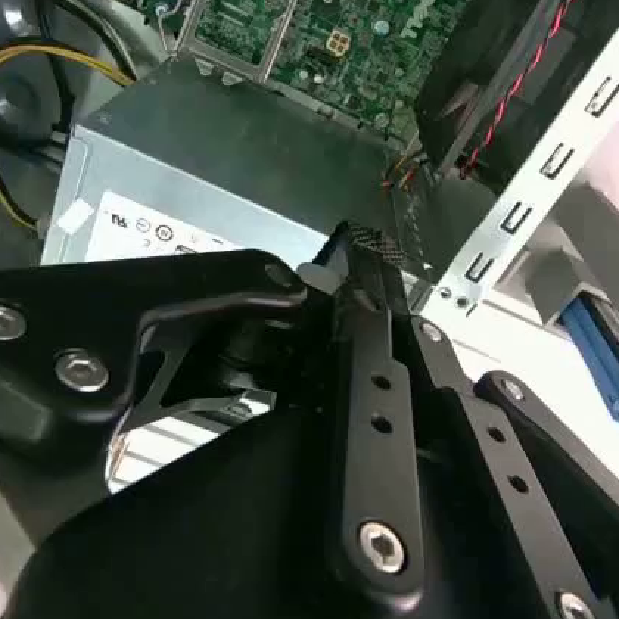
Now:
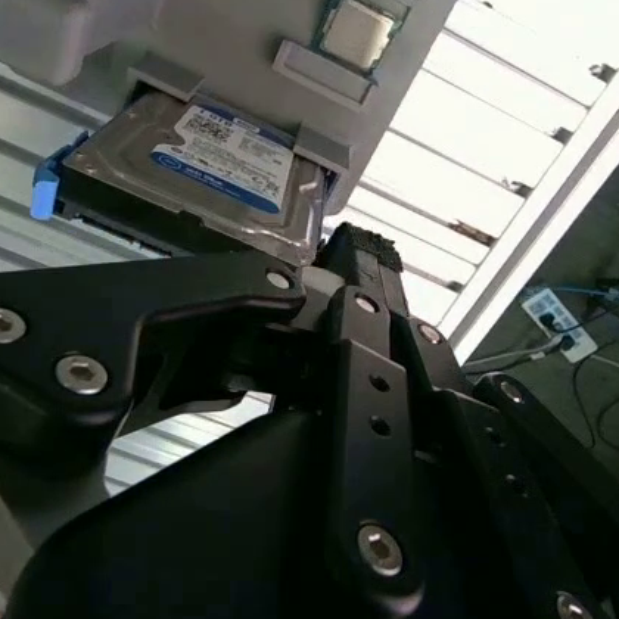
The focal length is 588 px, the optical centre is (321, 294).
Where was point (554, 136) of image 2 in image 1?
out of view
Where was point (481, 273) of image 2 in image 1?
out of view
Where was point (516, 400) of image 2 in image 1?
on the gripper
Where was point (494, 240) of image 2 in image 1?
out of view
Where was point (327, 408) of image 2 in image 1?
on the gripper
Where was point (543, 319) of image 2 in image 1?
out of view
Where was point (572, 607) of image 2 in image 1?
on the gripper
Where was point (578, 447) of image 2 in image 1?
on the gripper
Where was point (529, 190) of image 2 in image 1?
out of view
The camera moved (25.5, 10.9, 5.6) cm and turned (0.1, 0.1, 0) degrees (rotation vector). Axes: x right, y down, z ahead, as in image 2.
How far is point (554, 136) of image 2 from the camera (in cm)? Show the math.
Match in image 1: out of view, so can't triangulate
Estimated depth ≈ 35.4 cm
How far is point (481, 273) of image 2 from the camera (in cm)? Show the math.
Match in image 1: out of view, so can't triangulate
Estimated depth ≈ 40.5 cm
